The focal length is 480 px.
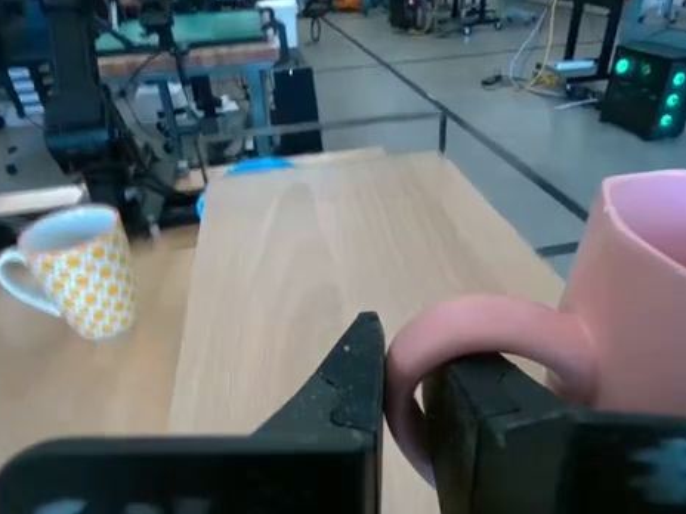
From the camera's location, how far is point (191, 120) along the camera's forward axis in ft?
9.994

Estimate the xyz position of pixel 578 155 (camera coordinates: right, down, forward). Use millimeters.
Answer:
(1304, -559, 2649)

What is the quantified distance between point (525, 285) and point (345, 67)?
4368 mm

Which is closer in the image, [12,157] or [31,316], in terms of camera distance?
[31,316]

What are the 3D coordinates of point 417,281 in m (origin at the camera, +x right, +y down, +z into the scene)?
(0.040, 0.013, 0.258)

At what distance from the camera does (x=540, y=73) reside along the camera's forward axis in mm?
3585

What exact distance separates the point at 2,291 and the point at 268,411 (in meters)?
0.496

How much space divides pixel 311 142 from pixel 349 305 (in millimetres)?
2628

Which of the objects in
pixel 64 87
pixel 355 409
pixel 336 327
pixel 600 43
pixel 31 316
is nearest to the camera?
pixel 355 409

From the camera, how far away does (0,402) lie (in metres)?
0.397

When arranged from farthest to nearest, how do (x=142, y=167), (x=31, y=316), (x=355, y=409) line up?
(x=142, y=167)
(x=31, y=316)
(x=355, y=409)

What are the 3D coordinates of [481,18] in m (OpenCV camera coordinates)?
(1.377, -2.376, 4.768)

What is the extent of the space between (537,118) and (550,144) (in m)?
0.461

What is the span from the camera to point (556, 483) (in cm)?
4.4

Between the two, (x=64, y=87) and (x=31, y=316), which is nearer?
(x=31, y=316)

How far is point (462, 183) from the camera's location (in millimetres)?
358

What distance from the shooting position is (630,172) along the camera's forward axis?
96.70 inches

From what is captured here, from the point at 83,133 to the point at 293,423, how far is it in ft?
1.947

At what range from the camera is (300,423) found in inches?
2.36

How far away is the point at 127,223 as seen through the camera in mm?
612

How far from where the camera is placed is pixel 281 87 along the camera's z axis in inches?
98.69

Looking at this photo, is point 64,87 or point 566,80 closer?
point 64,87

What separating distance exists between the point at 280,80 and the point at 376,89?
148.0 centimetres
